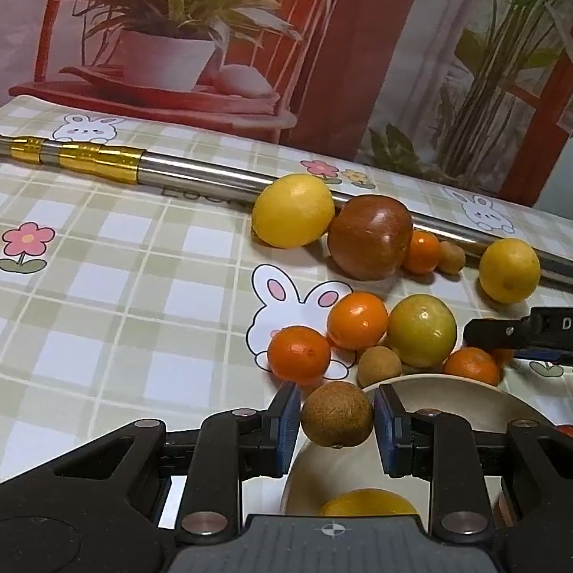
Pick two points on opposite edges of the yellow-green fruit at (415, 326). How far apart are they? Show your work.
Real size ~ 4.6 cm
Edges: (393, 308), (449, 354)
Size in the image = sqrt((449 - 393)**2 + (354 - 308)**2) = 72 px
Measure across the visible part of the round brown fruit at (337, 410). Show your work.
Real size ~ 2.2 cm
Edges: (337, 381), (337, 448)
Size in the image = 448 - 381 = 67 px
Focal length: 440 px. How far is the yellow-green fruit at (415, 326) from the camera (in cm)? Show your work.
Depth = focal length * real size / size in the image = 440 * 4.6 / 72 = 28.1 cm
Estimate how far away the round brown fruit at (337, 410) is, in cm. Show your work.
Depth = focal length * real size / size in the image = 440 * 2.2 / 67 = 14.4 cm
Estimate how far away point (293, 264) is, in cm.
32.1
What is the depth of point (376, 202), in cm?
31.2
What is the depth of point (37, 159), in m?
0.308
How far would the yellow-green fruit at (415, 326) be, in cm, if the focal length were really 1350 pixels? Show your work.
Depth = focal length * real size / size in the image = 1350 * 4.6 / 72 = 86.2 cm
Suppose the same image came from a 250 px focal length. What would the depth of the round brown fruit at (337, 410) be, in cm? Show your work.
Depth = focal length * real size / size in the image = 250 * 2.2 / 67 = 8.2 cm
